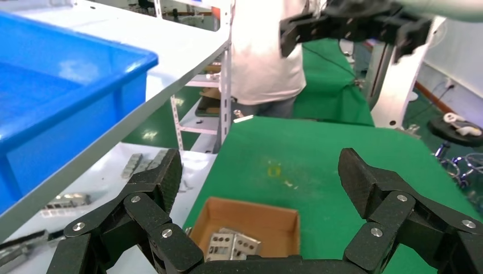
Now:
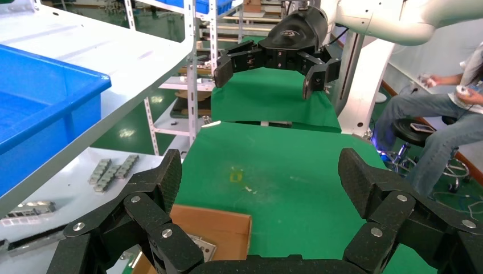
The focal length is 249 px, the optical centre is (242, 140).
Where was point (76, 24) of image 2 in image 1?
[112, 17]
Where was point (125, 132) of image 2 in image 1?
[148, 132]
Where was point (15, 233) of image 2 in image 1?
[53, 224]
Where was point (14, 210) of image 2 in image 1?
[52, 201]
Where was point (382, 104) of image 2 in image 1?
[413, 103]
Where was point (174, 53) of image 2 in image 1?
[209, 41]
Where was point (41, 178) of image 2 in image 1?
[91, 157]
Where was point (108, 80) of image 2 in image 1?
[155, 57]
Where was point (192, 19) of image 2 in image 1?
[229, 6]
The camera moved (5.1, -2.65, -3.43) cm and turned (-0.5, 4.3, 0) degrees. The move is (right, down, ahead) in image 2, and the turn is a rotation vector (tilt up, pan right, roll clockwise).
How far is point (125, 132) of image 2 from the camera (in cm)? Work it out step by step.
In image 1: (148, 132)
Lens distortion: small
Without the rotation = (148, 132) rotated by (0.5, -4.3, 0) degrees = (126, 130)
Shift in y = 130 - 132 = -2 px, too small to triangulate
Estimated depth ≈ 246.1 cm
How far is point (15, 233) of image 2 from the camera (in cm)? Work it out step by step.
In image 1: (53, 224)
Lens distortion: small
Without the rotation = (53, 224) rotated by (0.5, -4.3, 0) degrees = (22, 227)
Shift in x = 22 - 15 = 7 px, too small to triangulate
Estimated depth ≈ 64.2 cm
